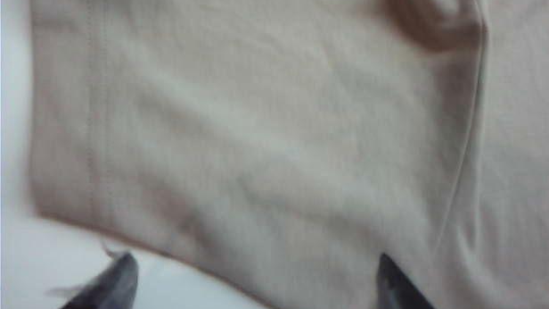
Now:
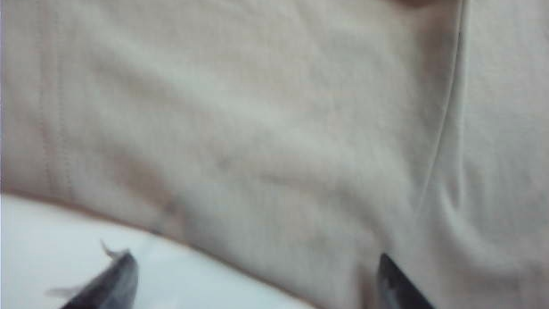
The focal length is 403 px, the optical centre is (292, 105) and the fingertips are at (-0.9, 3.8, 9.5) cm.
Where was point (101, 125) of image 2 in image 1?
[143, 157]
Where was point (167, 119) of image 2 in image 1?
[202, 153]
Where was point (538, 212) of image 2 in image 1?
out of view
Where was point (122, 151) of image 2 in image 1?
[161, 182]
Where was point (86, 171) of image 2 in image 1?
[126, 201]
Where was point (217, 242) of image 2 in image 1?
[225, 263]
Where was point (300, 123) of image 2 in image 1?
[323, 158]
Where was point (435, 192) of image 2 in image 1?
[452, 233]
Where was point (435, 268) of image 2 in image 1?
out of view
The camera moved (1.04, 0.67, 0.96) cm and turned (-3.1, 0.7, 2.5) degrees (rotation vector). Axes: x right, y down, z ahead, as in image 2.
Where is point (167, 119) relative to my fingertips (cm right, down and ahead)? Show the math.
Same point in image 1: (202, 153)
Lens distortion: small
With the camera's turn undone = (202, 153) rotated by (3.1, -0.7, -2.5) degrees = (199, 135)
Disparity in x = 199 - 167 = 32 px
Pixels from centre = 199 - 292 = -93 px
Depth = (focal length * move right - pixels from centre * move ahead) / disparity = (403 * 1.04 - (-93) * 0.96) / 32 = (419.12 - (-89.28)) / 32 = 508.4 / 32 = 15.9 cm
Right of the camera = (x - centre x) * depth / focal length = (167 - 292) * 15.9 / 403 = -4.9 cm
Down from the camera = (y - centre y) * depth / focal length = (119 - 105) * 15.9 / 403 = 0.6 cm
Offset = (right, down, depth) - fingertips = (-4.9, 0.6, 15.9) - (-0.9, 3.8, 9.5) = (-4.0, -3.2, 6.4) cm
Would the fingertips close on that exact spot? no
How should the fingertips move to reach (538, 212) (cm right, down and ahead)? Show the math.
Same point in image 1: out of view, so can't triangulate
Estimated depth ≈ 23.7 cm
Right of the camera ≈ 14.3 cm
Down from the camera ≈ 6.3 cm
Offset = (right, down, depth) - fingertips = (14.3, 6.3, 23.7) - (-0.9, 3.8, 9.5) = (15.2, 2.5, 14.2) cm
Would the fingertips close on that exact spot? no
